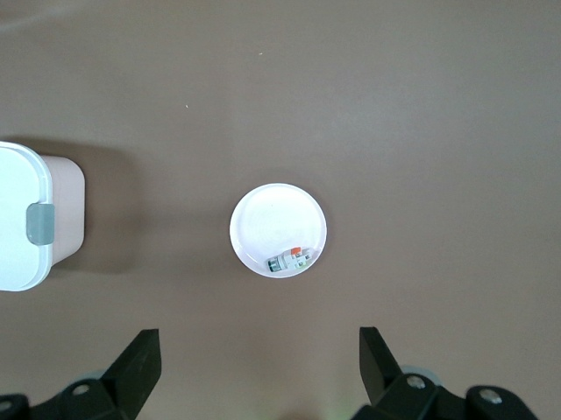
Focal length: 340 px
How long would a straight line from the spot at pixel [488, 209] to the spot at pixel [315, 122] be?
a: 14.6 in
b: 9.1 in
a
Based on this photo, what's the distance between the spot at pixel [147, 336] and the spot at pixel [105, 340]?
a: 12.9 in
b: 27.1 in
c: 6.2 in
b
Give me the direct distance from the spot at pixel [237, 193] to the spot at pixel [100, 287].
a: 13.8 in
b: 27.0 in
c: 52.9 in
a
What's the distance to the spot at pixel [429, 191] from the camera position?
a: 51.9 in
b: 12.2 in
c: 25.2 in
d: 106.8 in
c
